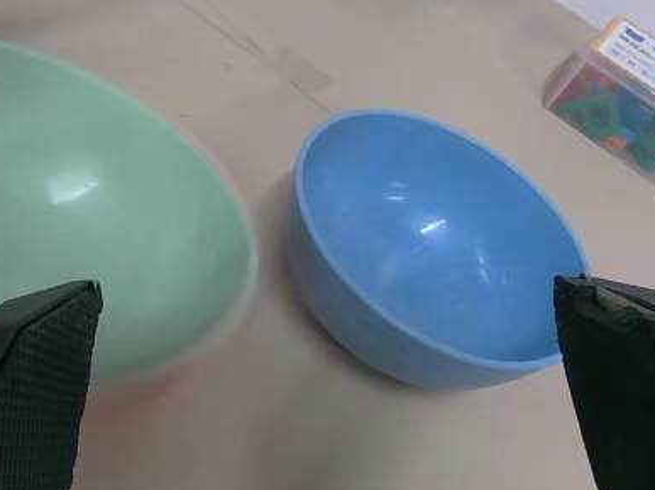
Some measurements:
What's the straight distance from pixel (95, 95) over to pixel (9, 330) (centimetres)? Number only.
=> 19.2
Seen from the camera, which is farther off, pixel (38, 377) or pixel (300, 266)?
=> pixel (300, 266)
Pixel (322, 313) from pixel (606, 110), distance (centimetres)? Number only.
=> 33.9
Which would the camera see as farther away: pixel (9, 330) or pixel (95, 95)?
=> pixel (95, 95)
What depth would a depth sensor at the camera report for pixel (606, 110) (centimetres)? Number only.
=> 49.2
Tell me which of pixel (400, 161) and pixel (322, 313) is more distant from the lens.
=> pixel (400, 161)
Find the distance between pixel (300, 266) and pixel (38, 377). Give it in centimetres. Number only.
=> 17.2
